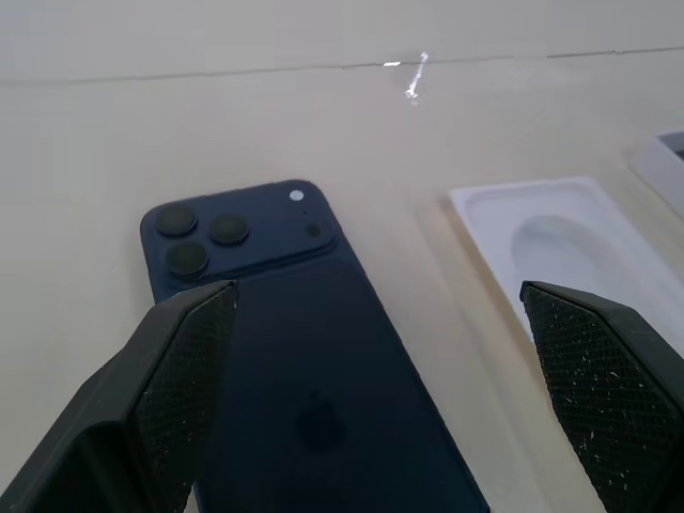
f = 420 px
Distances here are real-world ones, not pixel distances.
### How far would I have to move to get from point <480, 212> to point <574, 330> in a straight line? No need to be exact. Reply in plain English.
The distance is about 14 centimetres.

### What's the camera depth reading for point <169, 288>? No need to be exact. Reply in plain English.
I'd say 15 centimetres.

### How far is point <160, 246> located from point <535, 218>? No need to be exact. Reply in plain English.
Roughly 18 centimetres.

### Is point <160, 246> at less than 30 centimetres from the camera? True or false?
true

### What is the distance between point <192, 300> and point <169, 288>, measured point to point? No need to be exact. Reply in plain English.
My estimate is 8 centimetres.

